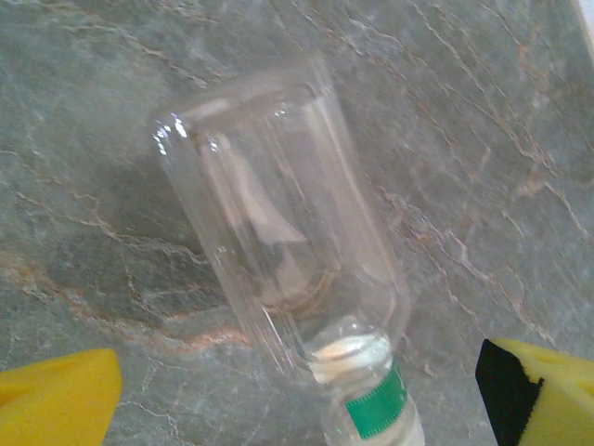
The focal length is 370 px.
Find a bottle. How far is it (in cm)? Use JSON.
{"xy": [256, 153], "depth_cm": 15.7}
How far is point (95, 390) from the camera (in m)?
0.085
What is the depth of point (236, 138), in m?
0.154
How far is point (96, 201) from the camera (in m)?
0.138
